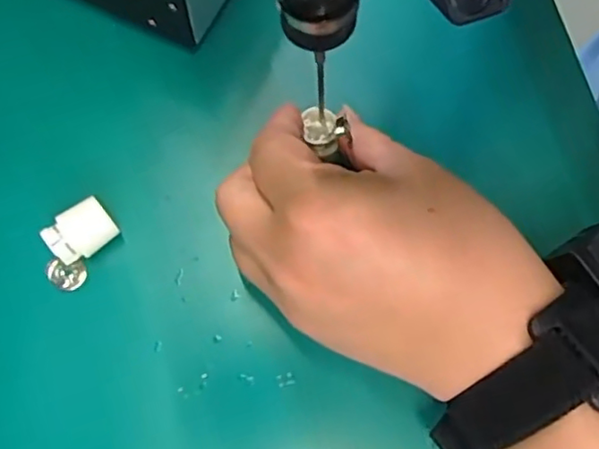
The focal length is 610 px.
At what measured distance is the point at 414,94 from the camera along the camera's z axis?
0.955ft

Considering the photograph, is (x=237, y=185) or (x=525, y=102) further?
(x=525, y=102)

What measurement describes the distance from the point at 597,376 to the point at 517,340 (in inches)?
0.96

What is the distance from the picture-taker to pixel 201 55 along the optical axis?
0.299 meters

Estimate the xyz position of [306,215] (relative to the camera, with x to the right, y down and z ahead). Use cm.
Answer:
(0.2, -0.3, 19.8)

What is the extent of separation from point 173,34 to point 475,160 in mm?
156

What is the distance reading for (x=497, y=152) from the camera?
0.952 feet

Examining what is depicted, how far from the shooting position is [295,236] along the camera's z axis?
0.199 metres

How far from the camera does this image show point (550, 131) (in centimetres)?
28.3

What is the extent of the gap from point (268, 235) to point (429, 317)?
62mm

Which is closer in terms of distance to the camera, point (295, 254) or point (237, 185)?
point (295, 254)

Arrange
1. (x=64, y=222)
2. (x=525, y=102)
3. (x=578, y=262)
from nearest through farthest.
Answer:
(x=578, y=262), (x=64, y=222), (x=525, y=102)

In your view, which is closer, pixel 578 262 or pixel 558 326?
pixel 558 326

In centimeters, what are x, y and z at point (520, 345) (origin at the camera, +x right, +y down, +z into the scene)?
(6.9, 3.8, 19.0)

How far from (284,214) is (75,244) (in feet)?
0.345

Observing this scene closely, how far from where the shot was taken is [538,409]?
0.612ft

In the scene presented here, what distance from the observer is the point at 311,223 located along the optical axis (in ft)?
0.646

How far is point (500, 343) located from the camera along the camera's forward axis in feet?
0.632

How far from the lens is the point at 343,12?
0.182m

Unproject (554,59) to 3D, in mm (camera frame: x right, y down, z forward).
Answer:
(116, -75, 278)

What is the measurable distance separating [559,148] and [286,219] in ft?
0.502

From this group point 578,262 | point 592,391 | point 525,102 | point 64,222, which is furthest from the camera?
point 525,102
